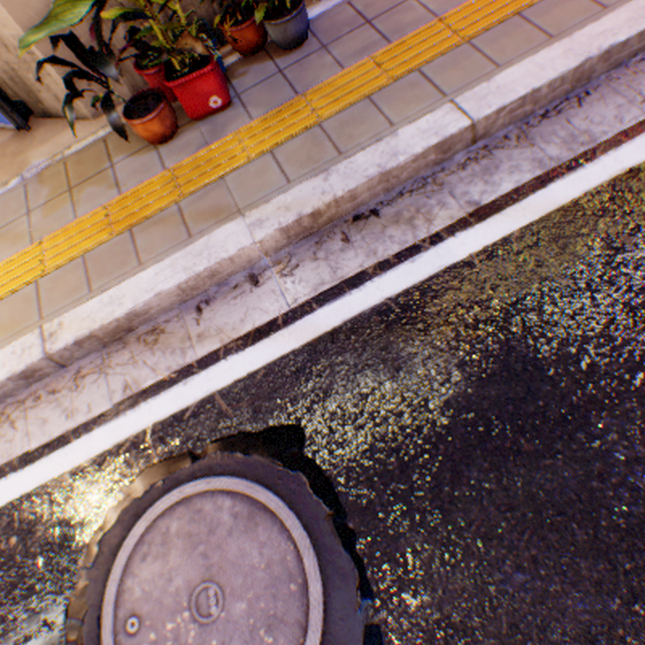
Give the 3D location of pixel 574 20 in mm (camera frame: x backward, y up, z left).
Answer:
(-2984, 1773, -1463)

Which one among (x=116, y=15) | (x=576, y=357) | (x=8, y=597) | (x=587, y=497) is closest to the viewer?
(x=587, y=497)

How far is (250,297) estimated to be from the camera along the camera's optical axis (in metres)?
2.95

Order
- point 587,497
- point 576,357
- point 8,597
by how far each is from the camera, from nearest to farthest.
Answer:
point 587,497, point 576,357, point 8,597

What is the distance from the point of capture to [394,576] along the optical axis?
219 cm

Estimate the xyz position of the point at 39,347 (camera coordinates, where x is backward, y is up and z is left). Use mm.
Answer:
(-2940, -138, 1662)

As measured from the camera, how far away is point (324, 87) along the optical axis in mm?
3290

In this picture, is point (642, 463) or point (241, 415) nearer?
point (642, 463)

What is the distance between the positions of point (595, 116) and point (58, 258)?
3.33 m

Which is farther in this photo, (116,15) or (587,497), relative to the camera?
(116,15)

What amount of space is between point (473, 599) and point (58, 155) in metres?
3.86

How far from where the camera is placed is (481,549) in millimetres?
2153

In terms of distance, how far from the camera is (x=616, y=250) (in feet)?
8.34

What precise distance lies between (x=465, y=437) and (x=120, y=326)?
1.97 m

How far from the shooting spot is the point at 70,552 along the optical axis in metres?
2.58

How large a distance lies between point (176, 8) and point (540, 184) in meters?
2.37

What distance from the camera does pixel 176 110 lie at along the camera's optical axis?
3.61 metres

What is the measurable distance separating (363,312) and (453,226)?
0.69 m

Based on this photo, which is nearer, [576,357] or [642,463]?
[642,463]

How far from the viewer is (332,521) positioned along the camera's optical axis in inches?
91.9

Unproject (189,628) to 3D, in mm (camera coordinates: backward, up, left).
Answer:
(-2292, -1305, 582)

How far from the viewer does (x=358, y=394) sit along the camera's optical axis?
8.39 feet

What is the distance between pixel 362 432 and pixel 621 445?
105cm
